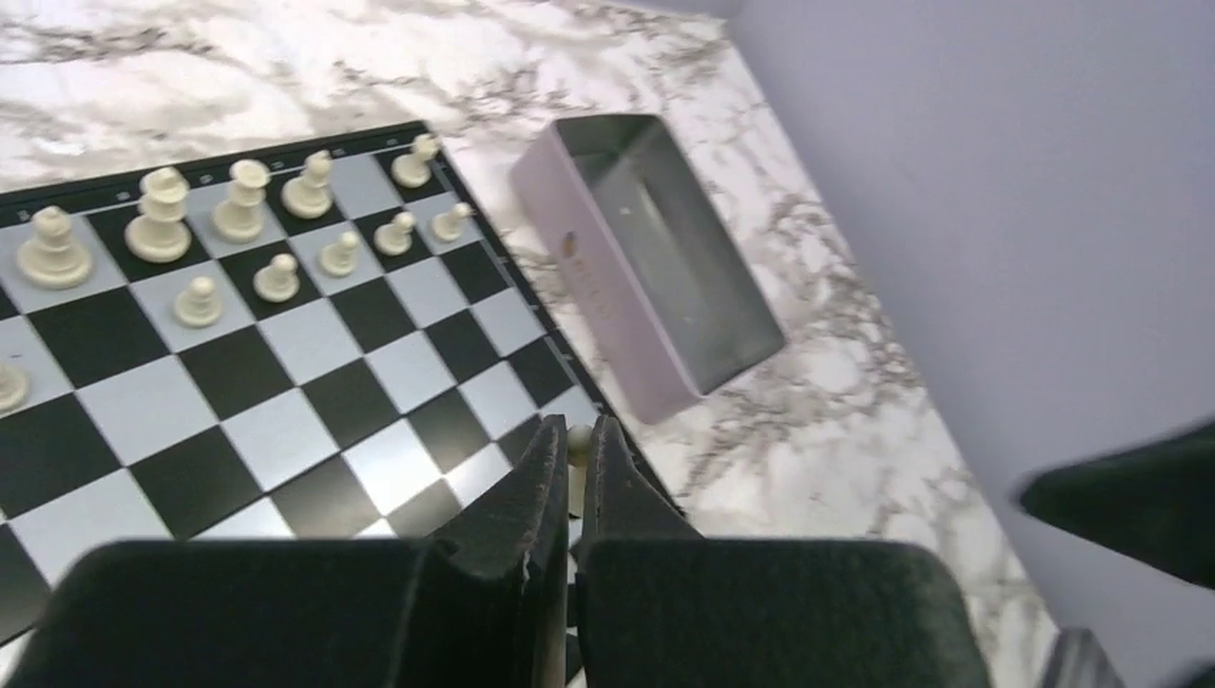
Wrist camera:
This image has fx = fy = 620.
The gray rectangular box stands 5.1 cm high.
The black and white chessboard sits 27.2 cm from the camera.
